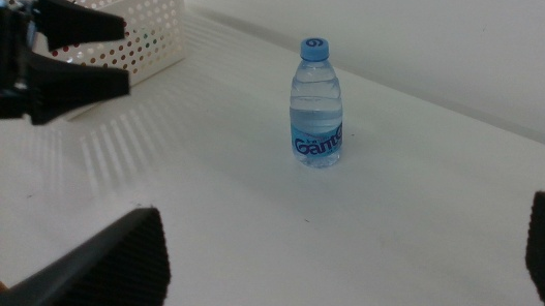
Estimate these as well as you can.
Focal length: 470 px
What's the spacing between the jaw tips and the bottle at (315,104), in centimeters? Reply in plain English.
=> The gap between the jaw tips and the bottle at (315,104) is about 43.3 cm.
